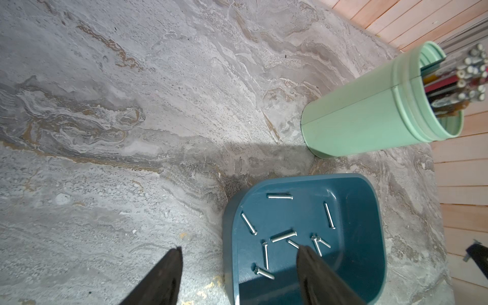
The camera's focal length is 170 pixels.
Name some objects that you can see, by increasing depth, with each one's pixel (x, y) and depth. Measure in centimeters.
1. green cylindrical container: [388, 106]; 18.3 cm
2. blue plastic bin: [343, 209]; 29.5 cm

